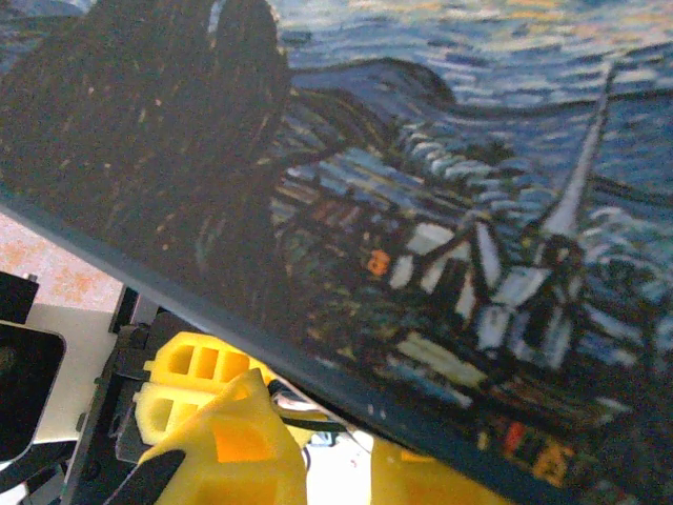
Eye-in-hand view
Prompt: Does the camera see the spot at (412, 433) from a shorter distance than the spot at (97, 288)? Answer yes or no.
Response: Yes.

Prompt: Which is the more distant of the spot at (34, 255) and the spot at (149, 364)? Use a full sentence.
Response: Looking at the spot at (34, 255) and the spot at (149, 364), the one further back is the spot at (34, 255).

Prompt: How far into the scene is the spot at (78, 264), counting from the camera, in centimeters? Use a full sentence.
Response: The estimated depth of the spot at (78, 264) from the camera is 61.3 cm.

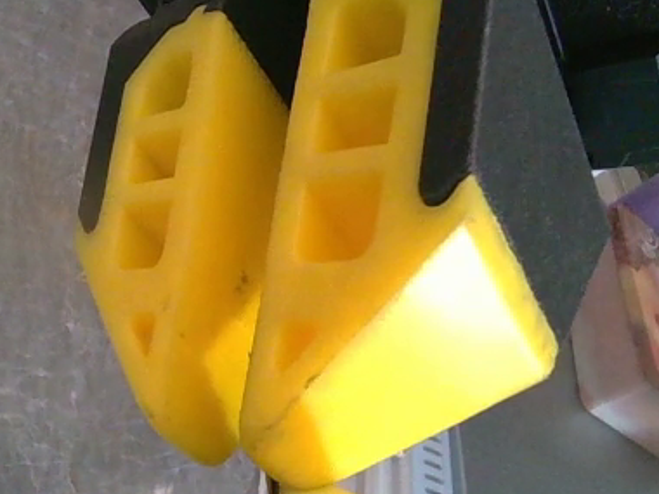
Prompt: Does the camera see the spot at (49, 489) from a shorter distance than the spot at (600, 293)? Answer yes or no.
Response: Yes.

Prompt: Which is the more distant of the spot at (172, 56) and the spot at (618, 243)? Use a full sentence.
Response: Looking at the spot at (172, 56) and the spot at (618, 243), the one further back is the spot at (618, 243).

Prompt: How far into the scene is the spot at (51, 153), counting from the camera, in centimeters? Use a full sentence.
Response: The estimated depth of the spot at (51, 153) from the camera is 44.4 cm.

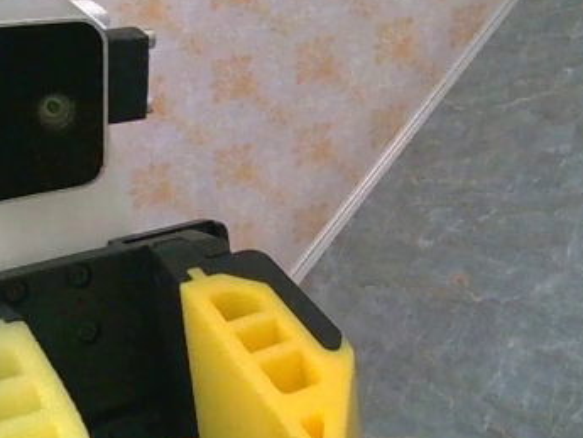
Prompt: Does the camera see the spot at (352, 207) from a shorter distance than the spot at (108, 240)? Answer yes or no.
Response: No.

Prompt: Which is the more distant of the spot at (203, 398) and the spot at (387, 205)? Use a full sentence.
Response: Looking at the spot at (203, 398) and the spot at (387, 205), the one further back is the spot at (387, 205).

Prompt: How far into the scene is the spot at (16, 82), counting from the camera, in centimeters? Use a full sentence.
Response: The estimated depth of the spot at (16, 82) from the camera is 13.9 cm.

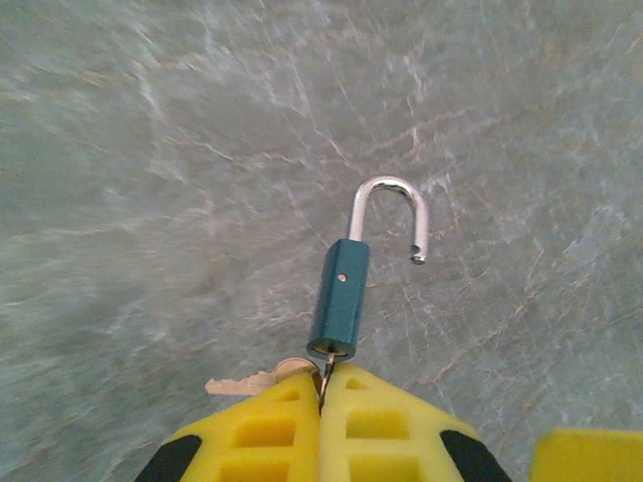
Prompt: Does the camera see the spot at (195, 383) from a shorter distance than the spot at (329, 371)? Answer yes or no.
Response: No.

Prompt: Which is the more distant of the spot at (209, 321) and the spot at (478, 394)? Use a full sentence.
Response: Looking at the spot at (209, 321) and the spot at (478, 394), the one further back is the spot at (478, 394).

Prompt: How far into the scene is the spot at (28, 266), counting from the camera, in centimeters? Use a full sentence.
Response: The estimated depth of the spot at (28, 266) from the camera is 12.8 cm.

